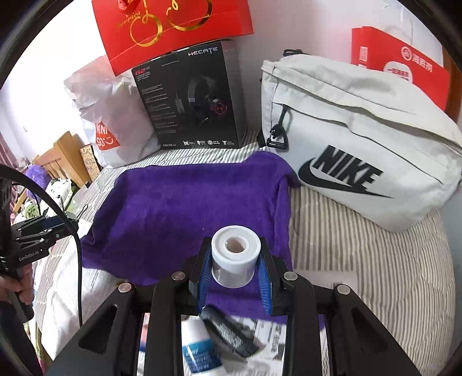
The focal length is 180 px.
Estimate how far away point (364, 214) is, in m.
0.213
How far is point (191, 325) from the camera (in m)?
0.144
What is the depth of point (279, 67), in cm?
19.0
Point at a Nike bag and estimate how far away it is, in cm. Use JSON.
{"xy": [363, 137], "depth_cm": 16.7}
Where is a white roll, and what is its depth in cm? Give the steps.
Pixel: (236, 245)
Endpoints: (212, 256), (257, 256)
Size in the image = 257 - 212 = 45 px
Actual size ≈ 2.5 cm
Distance from the camera = focal length * actual size / size in the image = 180 * 2.5 / 45 = 10.0 cm
